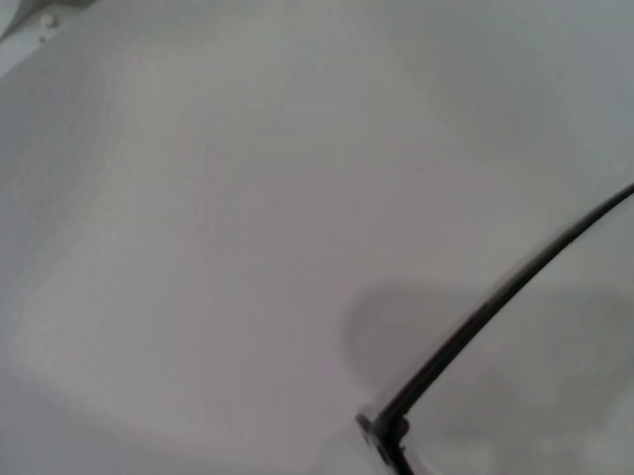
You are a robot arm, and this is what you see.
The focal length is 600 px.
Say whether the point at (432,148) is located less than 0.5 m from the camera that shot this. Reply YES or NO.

YES.

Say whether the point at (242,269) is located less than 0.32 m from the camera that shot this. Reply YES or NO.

YES.

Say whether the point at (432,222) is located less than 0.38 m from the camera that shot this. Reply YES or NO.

YES.

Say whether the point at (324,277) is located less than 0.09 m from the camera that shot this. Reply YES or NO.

NO.

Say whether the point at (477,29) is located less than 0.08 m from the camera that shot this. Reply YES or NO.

NO.

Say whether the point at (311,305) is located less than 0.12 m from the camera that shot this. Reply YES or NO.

NO.

